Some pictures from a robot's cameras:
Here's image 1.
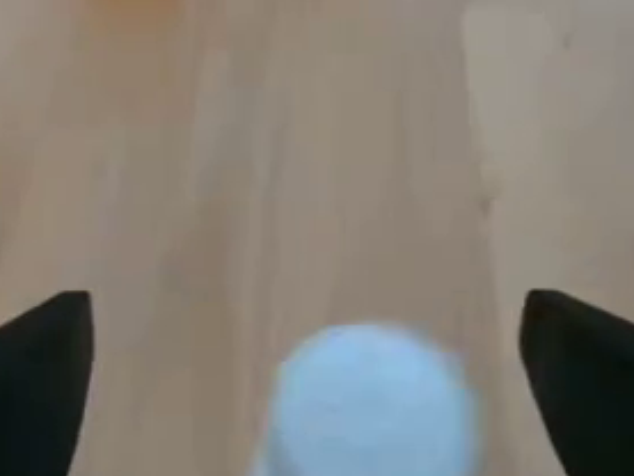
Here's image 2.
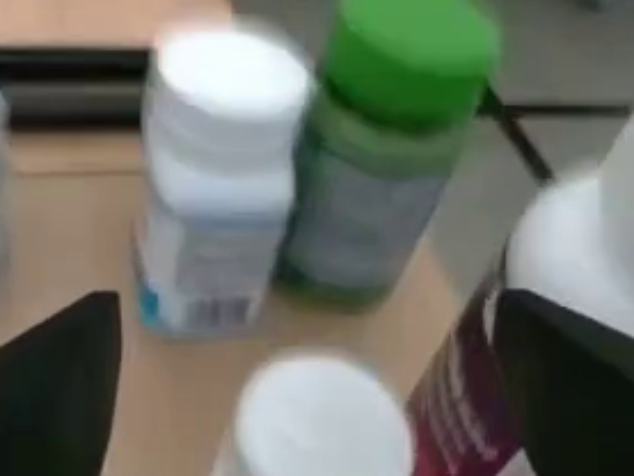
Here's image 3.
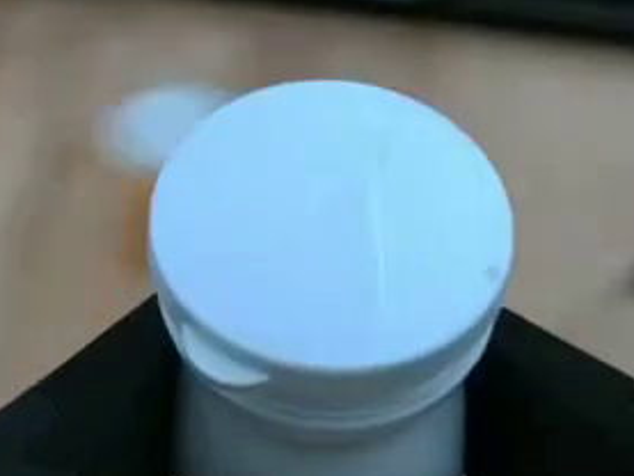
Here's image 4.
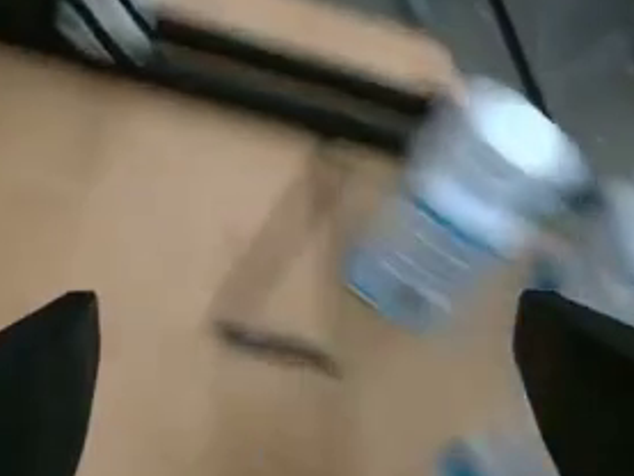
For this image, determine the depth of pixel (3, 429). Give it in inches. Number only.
2.8

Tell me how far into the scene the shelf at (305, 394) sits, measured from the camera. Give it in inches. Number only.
16.5

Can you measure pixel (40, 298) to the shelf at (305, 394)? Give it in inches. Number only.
6.1

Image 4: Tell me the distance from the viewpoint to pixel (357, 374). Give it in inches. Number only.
17.4

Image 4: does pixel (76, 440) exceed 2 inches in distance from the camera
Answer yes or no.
Yes.

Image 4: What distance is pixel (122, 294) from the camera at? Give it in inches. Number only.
15.9

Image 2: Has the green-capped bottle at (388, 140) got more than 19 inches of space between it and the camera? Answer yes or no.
No.

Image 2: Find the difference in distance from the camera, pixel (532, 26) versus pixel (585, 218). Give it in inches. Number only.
96.5

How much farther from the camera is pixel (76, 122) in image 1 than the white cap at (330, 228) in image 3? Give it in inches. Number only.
6.0

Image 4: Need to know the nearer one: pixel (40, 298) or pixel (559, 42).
pixel (40, 298)

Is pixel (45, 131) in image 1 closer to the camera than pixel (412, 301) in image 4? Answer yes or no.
Yes.

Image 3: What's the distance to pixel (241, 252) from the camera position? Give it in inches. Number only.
2.9

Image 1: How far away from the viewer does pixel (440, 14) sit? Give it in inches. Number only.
11.1

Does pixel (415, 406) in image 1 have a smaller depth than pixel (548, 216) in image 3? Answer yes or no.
Yes.

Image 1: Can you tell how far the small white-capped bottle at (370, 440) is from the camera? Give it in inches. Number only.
4.6

